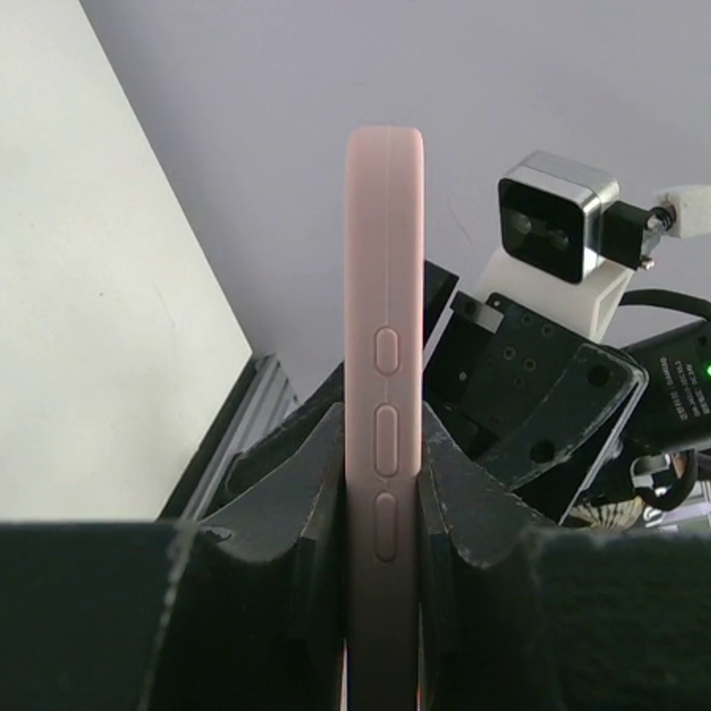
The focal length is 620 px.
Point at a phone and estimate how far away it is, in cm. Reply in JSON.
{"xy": [385, 168], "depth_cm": 10.0}
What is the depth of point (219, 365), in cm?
72.4
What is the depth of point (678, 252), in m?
0.756
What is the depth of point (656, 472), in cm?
35.5
